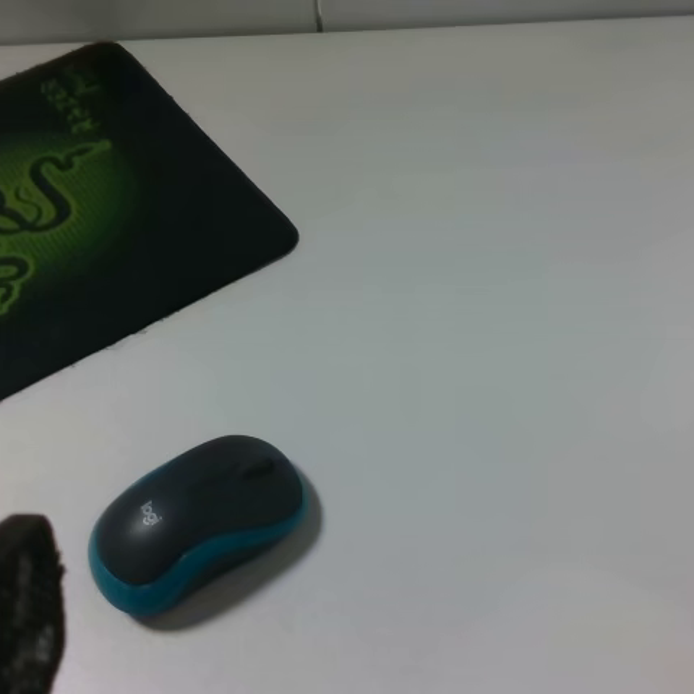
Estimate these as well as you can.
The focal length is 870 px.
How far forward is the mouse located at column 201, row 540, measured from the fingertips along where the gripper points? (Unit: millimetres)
Roughly 211 mm.
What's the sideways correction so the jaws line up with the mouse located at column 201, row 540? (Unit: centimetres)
Probably 7.1 cm left.
